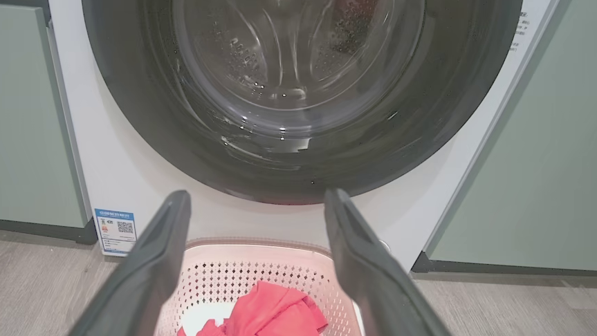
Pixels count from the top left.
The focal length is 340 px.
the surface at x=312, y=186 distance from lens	50 cm.
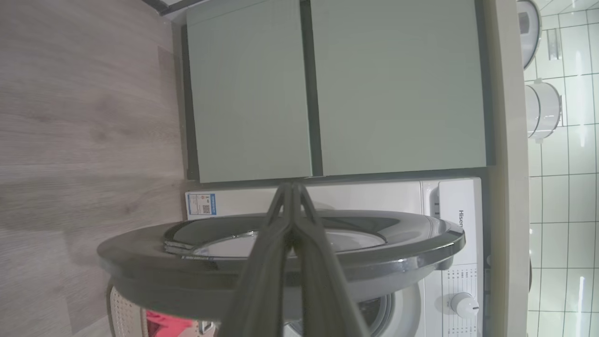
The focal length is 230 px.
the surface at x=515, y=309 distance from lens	50 cm.
